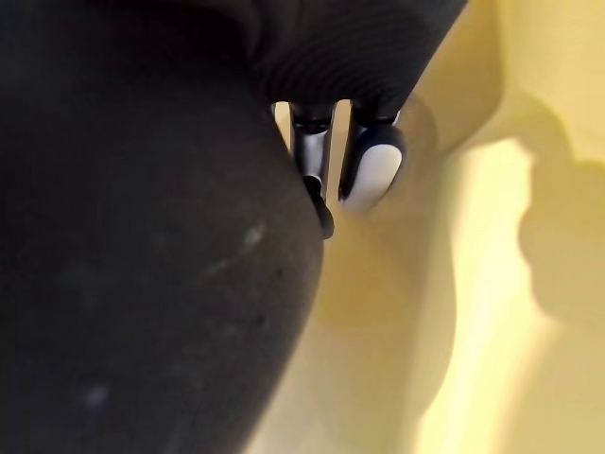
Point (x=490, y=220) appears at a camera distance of 13 centimetres.
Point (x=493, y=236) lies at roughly 13 centimetres from the camera.
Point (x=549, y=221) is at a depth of 12 centimetres.
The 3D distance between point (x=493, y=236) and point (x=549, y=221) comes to 2 centimetres.
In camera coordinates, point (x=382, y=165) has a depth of 10 centimetres.
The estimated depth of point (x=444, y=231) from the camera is 14 centimetres.
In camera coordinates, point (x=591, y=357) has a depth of 11 centimetres.
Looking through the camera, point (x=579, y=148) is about 12 centimetres away.
